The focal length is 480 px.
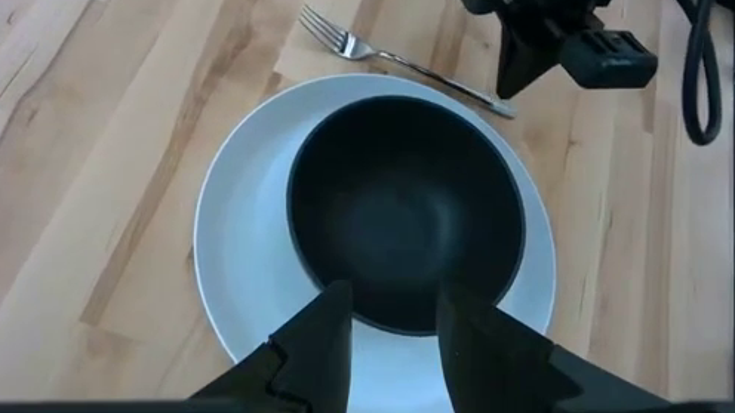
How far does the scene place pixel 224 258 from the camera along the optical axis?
303mm

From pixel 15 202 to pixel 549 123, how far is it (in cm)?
41.9

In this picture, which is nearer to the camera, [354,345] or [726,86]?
[354,345]

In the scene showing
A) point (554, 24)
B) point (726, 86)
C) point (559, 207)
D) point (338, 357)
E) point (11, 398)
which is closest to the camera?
point (338, 357)

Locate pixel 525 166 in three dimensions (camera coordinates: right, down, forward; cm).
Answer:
(13.5, -3.4, 41.6)

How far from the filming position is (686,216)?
1.481 feet

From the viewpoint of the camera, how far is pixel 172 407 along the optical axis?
0.04 m

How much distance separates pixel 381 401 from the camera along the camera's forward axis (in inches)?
11.95

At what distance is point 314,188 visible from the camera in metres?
0.30

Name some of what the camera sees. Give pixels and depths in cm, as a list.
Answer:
- silver fork (391, 56): 41.1 cm
- table (208, 351): 29.4 cm

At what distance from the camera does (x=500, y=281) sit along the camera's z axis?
282 millimetres

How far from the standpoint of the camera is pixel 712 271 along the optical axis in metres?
0.44

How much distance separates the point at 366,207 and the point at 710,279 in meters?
0.33

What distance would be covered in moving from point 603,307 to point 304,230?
26.3 centimetres

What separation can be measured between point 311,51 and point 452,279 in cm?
21.6

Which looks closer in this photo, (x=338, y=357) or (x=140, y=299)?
(x=338, y=357)

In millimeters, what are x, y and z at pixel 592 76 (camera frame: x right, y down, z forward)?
(134, -78, 292)

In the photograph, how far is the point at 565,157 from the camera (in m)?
0.43
